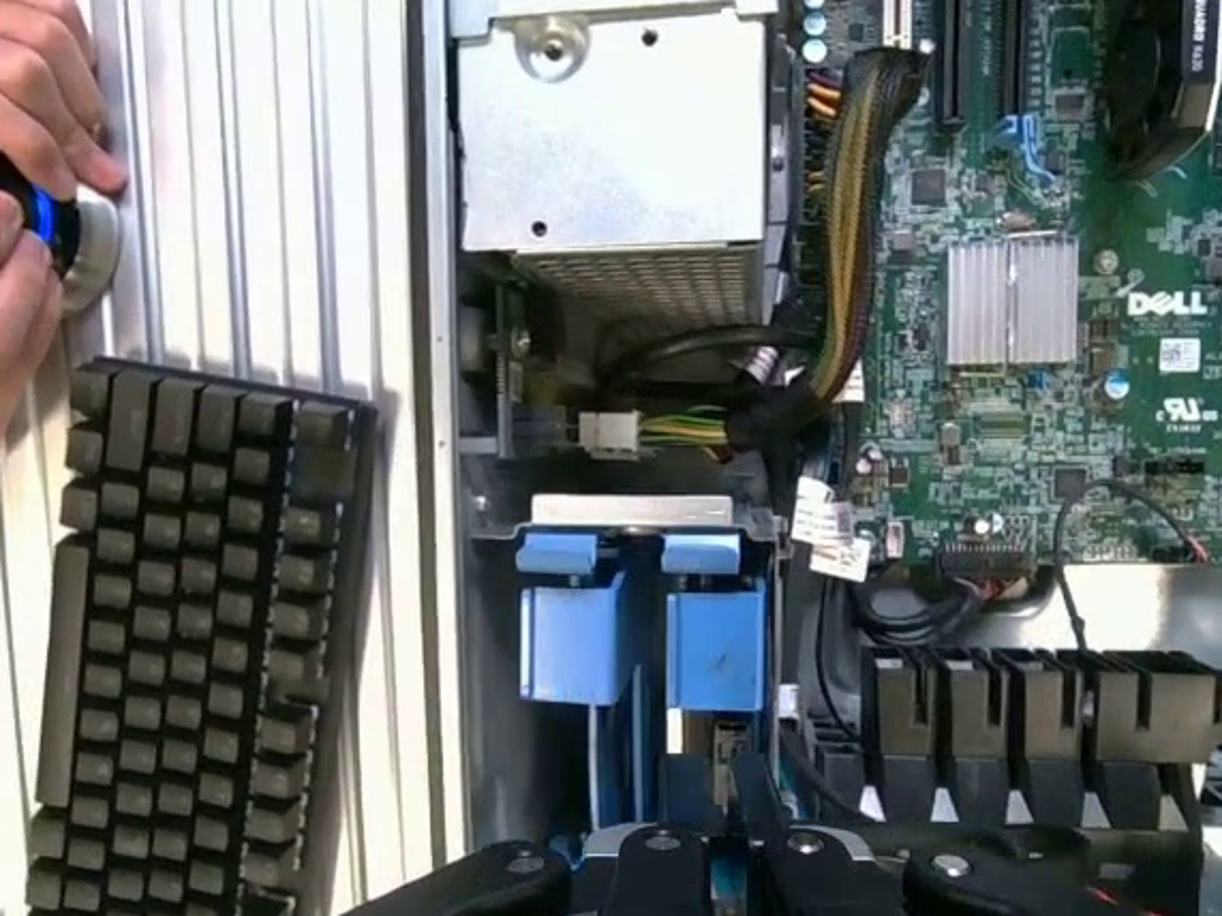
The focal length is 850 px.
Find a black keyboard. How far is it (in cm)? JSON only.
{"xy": [208, 576], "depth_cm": 33.7}
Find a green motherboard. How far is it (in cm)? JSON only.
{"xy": [1173, 401], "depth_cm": 29.8}
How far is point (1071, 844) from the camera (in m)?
0.224
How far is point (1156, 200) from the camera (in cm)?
29.3
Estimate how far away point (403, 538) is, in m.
0.363
